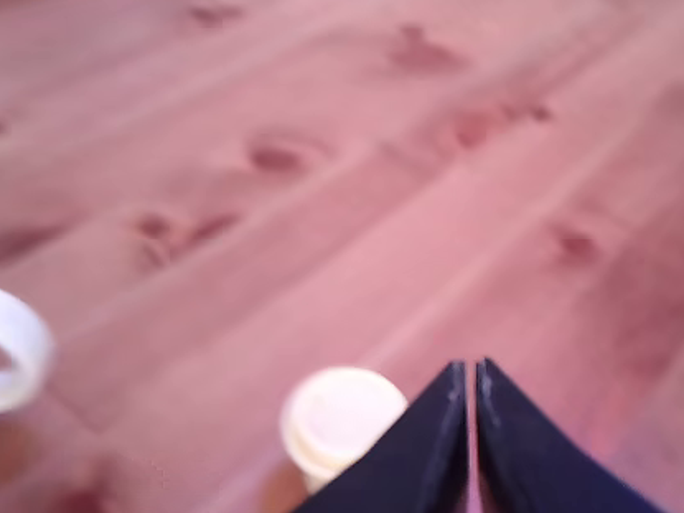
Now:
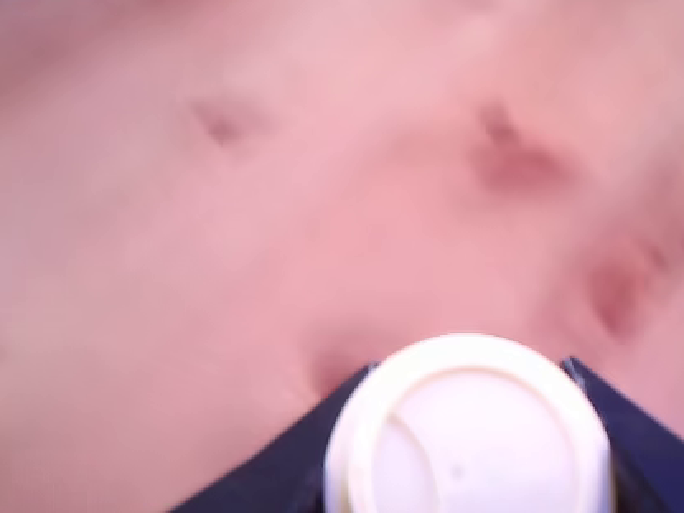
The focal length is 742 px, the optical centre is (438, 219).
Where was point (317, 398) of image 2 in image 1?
[251, 167]
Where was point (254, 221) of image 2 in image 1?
[224, 68]
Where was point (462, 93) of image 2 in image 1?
[390, 12]
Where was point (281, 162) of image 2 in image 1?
[248, 39]
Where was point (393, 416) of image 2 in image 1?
moved
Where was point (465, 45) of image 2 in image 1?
out of view
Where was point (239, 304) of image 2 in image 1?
[206, 110]
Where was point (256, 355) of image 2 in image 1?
[213, 136]
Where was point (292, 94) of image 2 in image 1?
[264, 3]
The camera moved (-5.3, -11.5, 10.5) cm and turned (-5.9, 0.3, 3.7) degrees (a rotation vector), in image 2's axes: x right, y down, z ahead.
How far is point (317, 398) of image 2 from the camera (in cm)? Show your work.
In image 1: (251, 167)
Lens distortion: small
Corrected for the turn = (251, 167) rotated by (5.9, -0.3, -3.7) degrees = (239, 102)
Parallax in y = 102 - 398 = -296 px
Pixels from centre = 102 - 219 = -117 px
Depth = (focal length * move down - pixels from centre * move ahead) / parallax = (742 * (-11.5) - (-117) * 10.5) / (-296) = (-8533 - (-1228.5)) / (-296) = -7304.5 / (-296) = 24.7 cm
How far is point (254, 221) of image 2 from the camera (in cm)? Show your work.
In image 1: (224, 68)
Lens distortion: small
Corrected for the turn = (224, 68) rotated by (5.9, -0.3, -3.7) degrees = (202, 1)
Parallax in y = 1 - 221 = -220 px
Pixels from centre = 1 - 219 = -218 px
Depth = (focal length * move down - pixels from centre * move ahead) / parallax = (742 * (-11.5) - (-218) * 10.5) / (-220) = (-8533 - (-2289)) / (-220) = -6244 / (-220) = 28.4 cm
